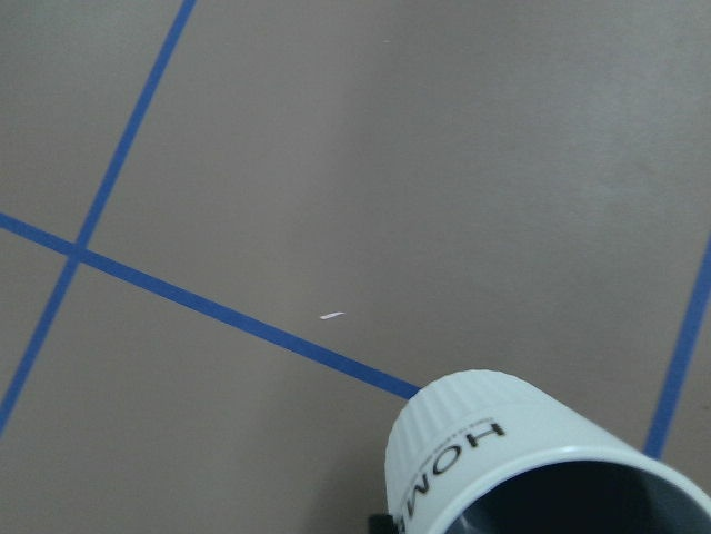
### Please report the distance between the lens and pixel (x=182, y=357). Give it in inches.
12.9 inches.

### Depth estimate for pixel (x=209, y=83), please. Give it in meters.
0.356 meters.

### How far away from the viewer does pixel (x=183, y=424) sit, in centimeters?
32.1 centimeters.

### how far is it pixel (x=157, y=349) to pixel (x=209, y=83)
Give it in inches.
7.2 inches.

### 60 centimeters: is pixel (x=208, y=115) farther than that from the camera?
No.

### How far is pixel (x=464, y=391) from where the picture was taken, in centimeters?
17.3 centimeters.

